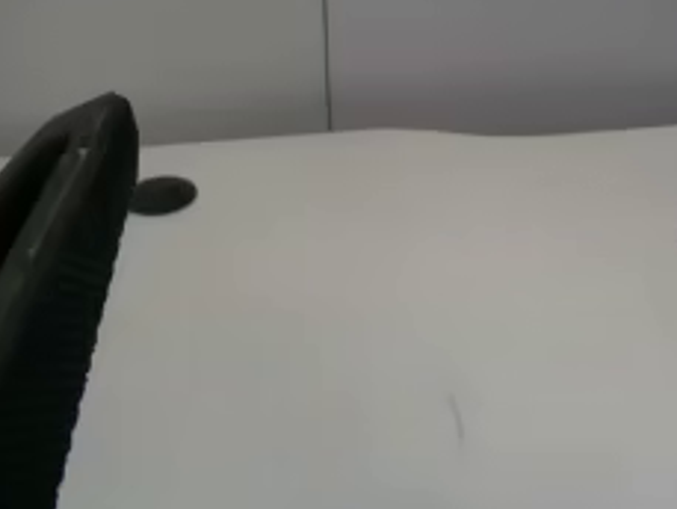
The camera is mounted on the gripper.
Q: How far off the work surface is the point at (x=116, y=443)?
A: ~0.0 centimeters.
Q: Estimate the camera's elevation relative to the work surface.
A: ~42.8 centimeters.
